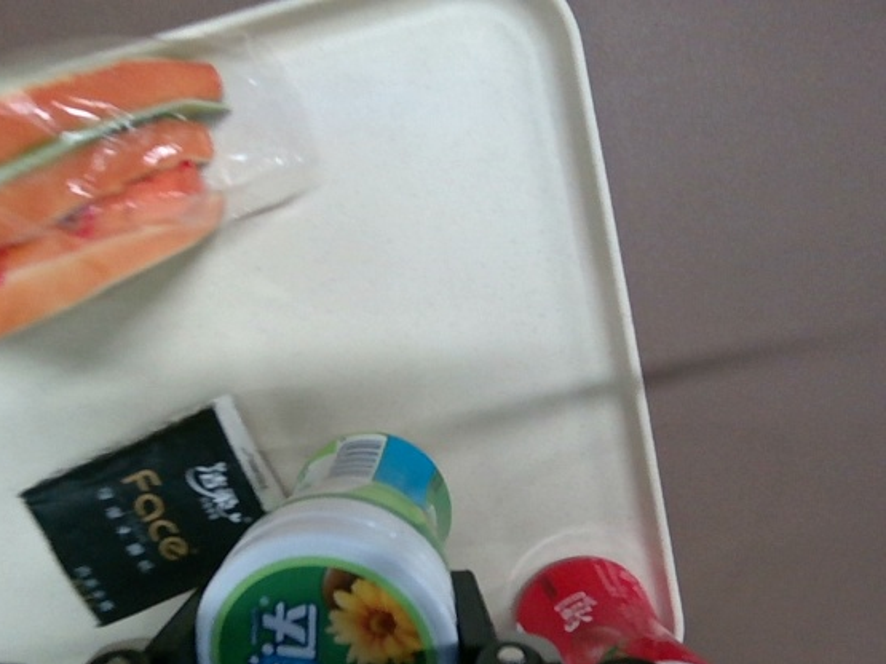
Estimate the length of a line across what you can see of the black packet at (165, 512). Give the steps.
Actual size ≈ 7.3 cm
Endpoints: (59, 562), (259, 470)
Size in pixels = sqrt((259 - 59)^2 + (562 - 470)^2) = 220 px
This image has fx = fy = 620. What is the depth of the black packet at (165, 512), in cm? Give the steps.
Depth = focal length * actual size / size in pixels = 620 * 7.3 / 220 = 20.6 cm
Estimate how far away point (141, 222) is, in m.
0.163
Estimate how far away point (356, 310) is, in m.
0.215
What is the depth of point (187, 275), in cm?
21.3
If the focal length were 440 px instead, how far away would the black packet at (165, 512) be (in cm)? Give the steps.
Depth = focal length * actual size / size in pixels = 440 * 7.3 / 220 = 14.6 cm
